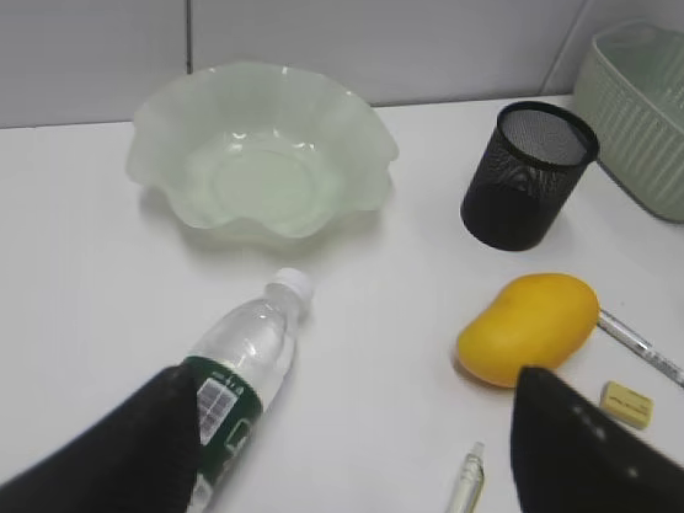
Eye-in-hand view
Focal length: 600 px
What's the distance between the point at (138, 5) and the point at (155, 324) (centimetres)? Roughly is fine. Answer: About 26 cm apart.
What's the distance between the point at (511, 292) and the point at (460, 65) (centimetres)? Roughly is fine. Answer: About 29 cm apart.
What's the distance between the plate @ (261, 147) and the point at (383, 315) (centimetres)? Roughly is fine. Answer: About 20 cm apart.
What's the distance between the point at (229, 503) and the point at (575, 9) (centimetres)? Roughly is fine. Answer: About 56 cm apart.
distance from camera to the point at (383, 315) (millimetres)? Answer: It's about 457 mm away.
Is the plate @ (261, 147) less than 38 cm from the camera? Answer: No
